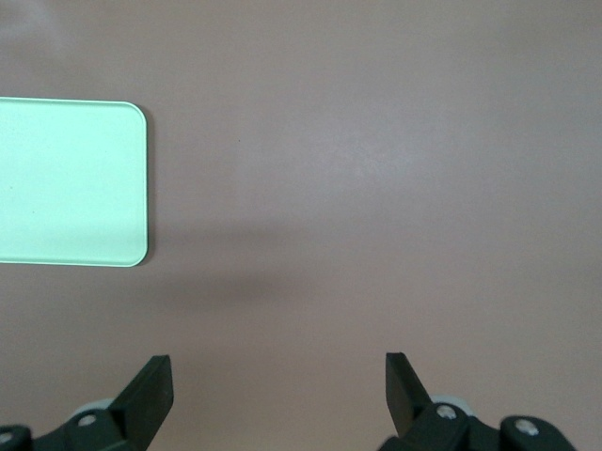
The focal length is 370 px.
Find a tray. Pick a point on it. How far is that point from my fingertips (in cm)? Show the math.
Where the fingertips would meet: at (279, 359), depth ≈ 16.4 cm
Tray: at (73, 154), depth ≈ 58.4 cm
Forward = object depth - fingertip depth = 58.4 - 16.4 = 42.0 cm
Right of the fingertips ≈ -36.0 cm
Down from the fingertips ≈ -17.7 cm
Straight-line distance = √(forward² + right² + down²) = √(42.0² + (-36.0)² + (-17.7)²) = 58.1 cm
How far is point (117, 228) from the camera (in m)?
0.596
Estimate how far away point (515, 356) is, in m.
0.624
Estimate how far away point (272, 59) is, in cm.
57.2
